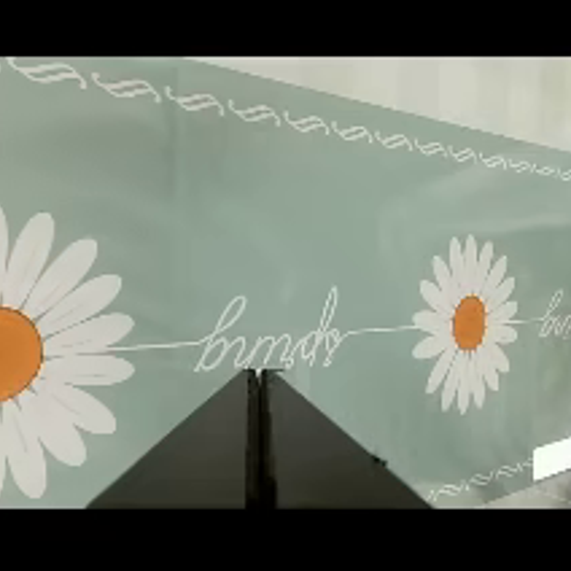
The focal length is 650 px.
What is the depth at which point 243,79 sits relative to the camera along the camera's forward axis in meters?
0.324

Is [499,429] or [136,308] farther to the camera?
[499,429]

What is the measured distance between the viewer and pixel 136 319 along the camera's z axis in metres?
0.289

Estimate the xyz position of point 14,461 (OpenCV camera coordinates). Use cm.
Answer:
(-10.9, 7.1, 25.7)

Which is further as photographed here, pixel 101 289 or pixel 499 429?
pixel 499 429

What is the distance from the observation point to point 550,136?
0.505 meters

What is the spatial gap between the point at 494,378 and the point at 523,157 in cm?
16.4

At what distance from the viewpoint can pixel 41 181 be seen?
0.261 meters

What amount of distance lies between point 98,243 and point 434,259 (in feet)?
0.754

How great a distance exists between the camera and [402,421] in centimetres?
40.8

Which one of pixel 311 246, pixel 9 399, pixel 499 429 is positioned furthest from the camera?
pixel 499 429

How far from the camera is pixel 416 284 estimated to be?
412mm

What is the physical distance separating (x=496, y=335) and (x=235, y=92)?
0.267m

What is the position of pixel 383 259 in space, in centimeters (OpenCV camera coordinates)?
(5.9, -1.5, 39.3)

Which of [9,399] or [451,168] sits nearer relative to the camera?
[9,399]

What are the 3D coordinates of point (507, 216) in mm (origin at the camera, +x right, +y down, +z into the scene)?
(161, -50, 473)

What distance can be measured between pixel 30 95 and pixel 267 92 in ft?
0.400

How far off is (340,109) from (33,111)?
0.567 ft

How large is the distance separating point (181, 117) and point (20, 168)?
80 mm

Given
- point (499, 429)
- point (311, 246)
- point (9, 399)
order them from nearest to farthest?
point (9, 399), point (311, 246), point (499, 429)

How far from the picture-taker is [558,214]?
516mm

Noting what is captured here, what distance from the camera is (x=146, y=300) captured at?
0.293m

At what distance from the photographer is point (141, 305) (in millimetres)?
291
